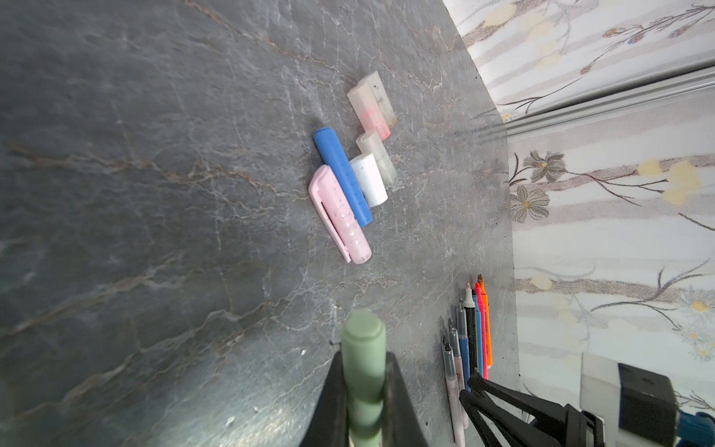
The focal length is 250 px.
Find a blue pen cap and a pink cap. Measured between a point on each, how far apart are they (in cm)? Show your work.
Blue pen cap: at (329, 145), depth ≈ 13.4 cm
Pink cap: at (326, 193), depth ≈ 13.1 cm
Offset across the image ≈ 2.4 cm
Depth offset = 13.4 - 13.1 = 0.3 cm
Distance = √(offset across the image² + depth offset²) = √(2.4² + 0.3²) = 2.4 cm
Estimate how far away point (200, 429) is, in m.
0.087
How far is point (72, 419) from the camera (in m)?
0.065
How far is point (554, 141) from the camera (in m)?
0.674
